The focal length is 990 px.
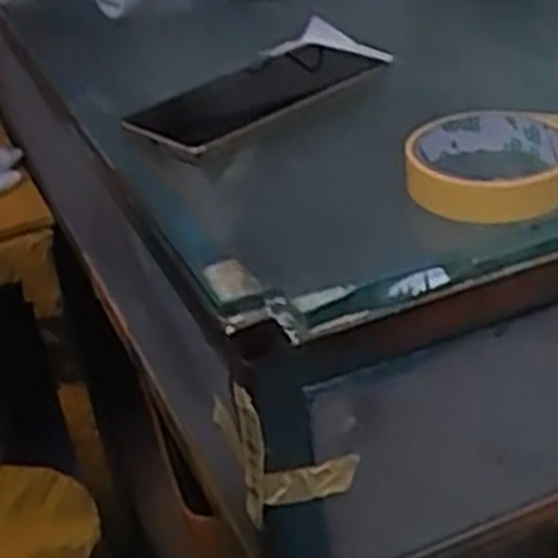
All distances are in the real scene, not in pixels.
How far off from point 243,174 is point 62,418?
1.283 feet

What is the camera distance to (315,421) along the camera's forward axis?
442 millimetres

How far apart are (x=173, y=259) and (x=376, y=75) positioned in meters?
0.262

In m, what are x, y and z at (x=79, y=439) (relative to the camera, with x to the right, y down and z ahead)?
(-0.208, 0.167, 1.039)

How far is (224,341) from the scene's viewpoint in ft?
1.422

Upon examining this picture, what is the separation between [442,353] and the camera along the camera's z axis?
45.8cm

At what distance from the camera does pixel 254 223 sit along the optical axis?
78.0 cm

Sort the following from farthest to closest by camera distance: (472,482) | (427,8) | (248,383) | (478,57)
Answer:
1. (427,8)
2. (478,57)
3. (472,482)
4. (248,383)

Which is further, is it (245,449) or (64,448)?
(64,448)

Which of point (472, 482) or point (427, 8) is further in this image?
point (427, 8)

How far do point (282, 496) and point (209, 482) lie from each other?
0.452 feet

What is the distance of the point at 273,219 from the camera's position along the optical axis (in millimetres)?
770

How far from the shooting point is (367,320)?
42.9 centimetres

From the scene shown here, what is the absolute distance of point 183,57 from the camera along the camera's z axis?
2.535 feet

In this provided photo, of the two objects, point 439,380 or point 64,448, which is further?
point 64,448

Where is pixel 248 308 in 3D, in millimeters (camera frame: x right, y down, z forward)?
(-13, 13, 439)

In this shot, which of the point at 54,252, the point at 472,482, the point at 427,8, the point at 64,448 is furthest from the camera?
the point at 64,448

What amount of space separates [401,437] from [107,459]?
0.640 metres

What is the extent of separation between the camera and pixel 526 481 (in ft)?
1.744

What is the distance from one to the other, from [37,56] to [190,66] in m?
0.117

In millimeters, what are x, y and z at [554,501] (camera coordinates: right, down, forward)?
(154, 124, 539)

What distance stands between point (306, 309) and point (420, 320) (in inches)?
2.15

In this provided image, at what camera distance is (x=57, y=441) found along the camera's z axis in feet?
3.432
